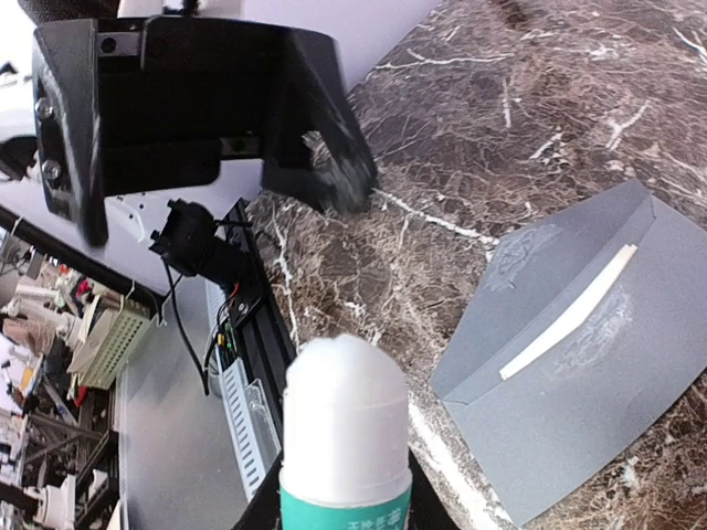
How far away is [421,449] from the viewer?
0.820 ft

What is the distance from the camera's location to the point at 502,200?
1.002 ft

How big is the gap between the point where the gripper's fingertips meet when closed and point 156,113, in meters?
0.14

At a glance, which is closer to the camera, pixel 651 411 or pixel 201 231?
pixel 651 411

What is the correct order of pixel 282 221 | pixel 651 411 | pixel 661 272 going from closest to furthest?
pixel 651 411
pixel 661 272
pixel 282 221

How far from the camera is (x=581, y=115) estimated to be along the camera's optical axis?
0.28 meters

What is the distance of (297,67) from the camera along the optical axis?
118 millimetres

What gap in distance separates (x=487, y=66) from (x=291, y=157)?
1.257ft

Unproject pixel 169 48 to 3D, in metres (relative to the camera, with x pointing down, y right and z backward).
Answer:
(-0.077, -0.061, -0.109)

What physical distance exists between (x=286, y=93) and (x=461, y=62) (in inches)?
16.35

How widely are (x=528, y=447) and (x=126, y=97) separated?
0.905ft

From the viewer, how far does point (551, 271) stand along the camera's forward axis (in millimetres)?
244

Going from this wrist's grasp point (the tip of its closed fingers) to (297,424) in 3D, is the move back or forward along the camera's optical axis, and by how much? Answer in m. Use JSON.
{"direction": "back", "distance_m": 0.041}

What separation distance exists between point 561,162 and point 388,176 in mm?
203

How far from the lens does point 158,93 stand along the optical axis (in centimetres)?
12.0

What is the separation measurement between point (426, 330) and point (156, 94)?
9.97 inches

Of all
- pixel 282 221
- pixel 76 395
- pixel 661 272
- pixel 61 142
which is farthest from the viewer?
pixel 76 395

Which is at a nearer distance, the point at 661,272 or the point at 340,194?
the point at 340,194

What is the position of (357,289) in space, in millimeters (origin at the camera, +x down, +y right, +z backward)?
(24, 14, -377)

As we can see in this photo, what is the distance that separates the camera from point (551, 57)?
0.33 meters

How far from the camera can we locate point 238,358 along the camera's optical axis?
0.46 m

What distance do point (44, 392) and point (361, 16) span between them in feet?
11.98

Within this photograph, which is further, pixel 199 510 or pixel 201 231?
pixel 201 231

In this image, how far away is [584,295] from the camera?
0.22 metres

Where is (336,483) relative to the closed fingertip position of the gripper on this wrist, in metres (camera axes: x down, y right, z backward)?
(-0.020, -0.001, 0.044)

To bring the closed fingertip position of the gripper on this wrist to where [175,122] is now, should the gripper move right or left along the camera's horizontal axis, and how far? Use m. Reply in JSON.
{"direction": "left", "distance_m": 0.066}

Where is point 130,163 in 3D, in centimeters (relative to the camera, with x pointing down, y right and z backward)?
(-3.9, -8.1, -12.6)
